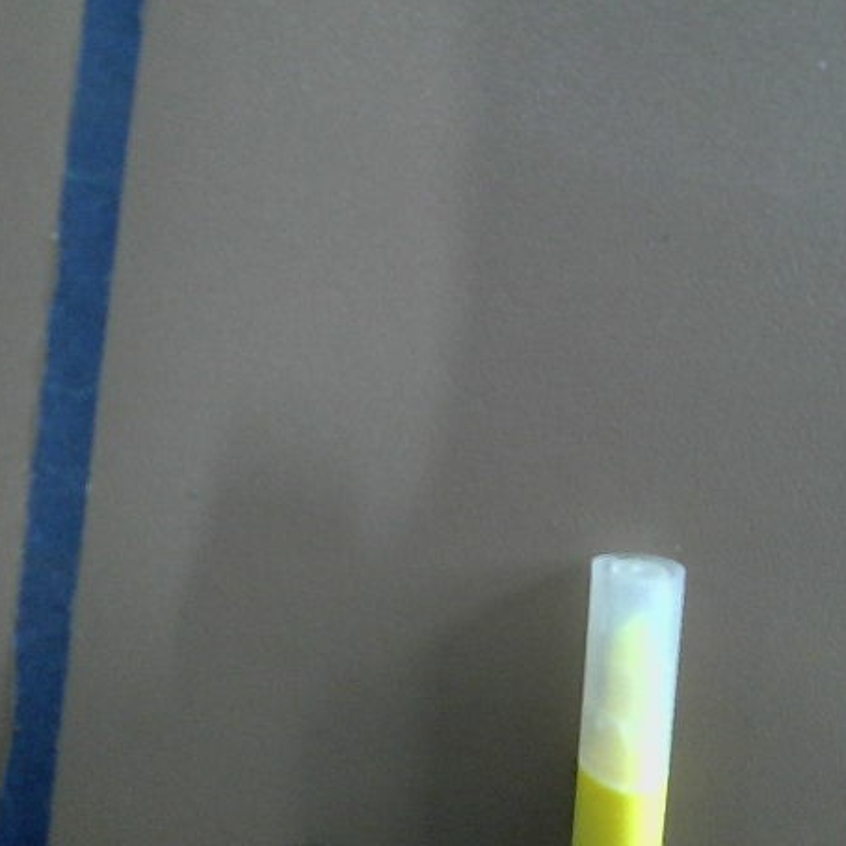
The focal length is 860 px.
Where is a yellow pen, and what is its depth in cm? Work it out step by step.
Pixel: (634, 595)
Endpoints: (582, 698), (673, 704)
Apparent span = √((673 − 582)² + (704 − 698)²) = 91 px
True span ≈ 1.5 cm
Distance = focal length × true span ÷ apparent span = 860 × 1.5 ÷ 91 = 14.2 cm
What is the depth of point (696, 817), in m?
0.157
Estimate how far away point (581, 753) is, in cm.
14.6
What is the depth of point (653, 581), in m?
0.143
